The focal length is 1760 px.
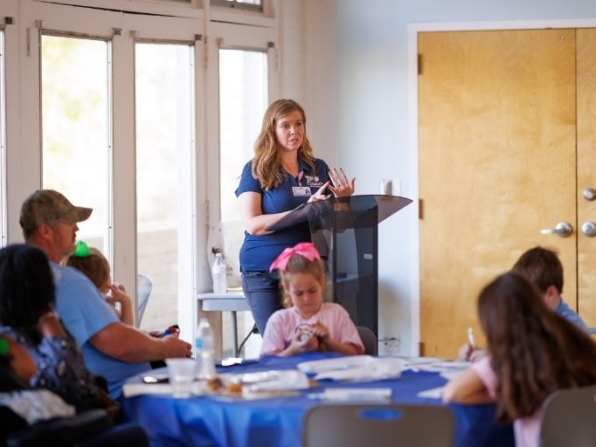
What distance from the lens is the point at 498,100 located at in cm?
1044

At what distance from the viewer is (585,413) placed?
15.7ft

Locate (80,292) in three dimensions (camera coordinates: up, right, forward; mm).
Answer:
(-228, -722, 5861)

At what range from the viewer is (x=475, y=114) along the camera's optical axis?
10.5 m

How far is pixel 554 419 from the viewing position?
4.70 metres

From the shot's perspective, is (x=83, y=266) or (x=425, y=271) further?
(x=425, y=271)

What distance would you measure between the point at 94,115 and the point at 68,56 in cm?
44

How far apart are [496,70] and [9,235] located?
3642 mm

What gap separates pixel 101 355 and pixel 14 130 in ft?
7.28

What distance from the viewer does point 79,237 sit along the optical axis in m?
8.72

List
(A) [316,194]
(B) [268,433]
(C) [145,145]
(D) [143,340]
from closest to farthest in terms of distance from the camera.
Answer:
(B) [268,433]
(D) [143,340]
(A) [316,194]
(C) [145,145]

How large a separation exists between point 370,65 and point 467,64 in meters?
0.67

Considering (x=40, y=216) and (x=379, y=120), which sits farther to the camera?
(x=379, y=120)

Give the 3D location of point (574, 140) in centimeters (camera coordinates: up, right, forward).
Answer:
(48, 162, 1031)

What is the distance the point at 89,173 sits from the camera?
8858 millimetres

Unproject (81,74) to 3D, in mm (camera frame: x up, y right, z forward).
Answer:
(734, -1065, 8685)

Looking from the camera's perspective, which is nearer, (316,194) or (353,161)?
(316,194)

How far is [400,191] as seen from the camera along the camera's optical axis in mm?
10778

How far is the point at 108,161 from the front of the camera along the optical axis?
29.5 feet

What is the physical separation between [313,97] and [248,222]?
9.40 feet

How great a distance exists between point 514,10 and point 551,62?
0.39 m

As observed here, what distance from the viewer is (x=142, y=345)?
6086mm

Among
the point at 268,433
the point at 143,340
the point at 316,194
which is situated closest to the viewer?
the point at 268,433
